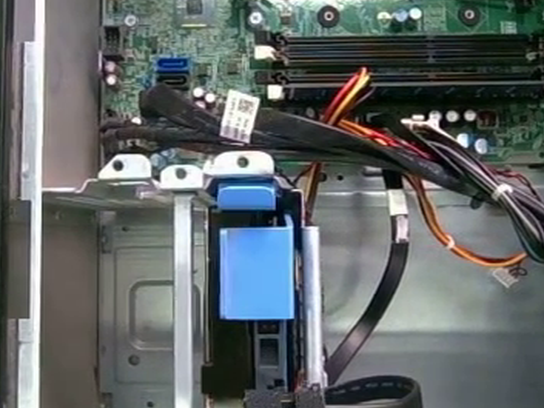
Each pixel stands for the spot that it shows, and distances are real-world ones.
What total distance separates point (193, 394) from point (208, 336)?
0.02 metres

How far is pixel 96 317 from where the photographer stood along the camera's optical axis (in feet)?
1.04

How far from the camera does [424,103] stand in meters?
0.32

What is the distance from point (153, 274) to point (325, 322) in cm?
9.5

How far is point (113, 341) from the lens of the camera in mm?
321

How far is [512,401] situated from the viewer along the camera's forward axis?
33.2cm

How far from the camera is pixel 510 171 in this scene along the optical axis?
0.32 meters

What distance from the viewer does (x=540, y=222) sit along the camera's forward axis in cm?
25.4

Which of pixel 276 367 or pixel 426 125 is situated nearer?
pixel 276 367

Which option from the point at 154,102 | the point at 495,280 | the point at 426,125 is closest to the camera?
the point at 154,102

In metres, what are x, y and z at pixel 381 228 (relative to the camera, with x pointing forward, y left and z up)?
(0.333, -0.059, -0.013)

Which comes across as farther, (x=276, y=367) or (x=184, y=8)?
(x=184, y=8)

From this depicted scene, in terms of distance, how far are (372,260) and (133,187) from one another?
182 millimetres

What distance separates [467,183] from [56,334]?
0.18m

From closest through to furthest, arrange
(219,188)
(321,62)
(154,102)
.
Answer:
1. (219,188)
2. (154,102)
3. (321,62)

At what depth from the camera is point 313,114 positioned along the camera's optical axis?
30.7cm

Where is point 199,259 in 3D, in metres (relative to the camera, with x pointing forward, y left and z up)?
(0.178, 0.021, -0.016)

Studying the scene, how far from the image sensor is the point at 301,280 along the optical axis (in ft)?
0.61

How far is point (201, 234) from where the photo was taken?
0.589 ft

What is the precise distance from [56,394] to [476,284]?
21.9 centimetres

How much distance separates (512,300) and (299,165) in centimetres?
14.7

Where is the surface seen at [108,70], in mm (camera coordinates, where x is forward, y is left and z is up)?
(308, 84, 69)

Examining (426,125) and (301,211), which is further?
(426,125)
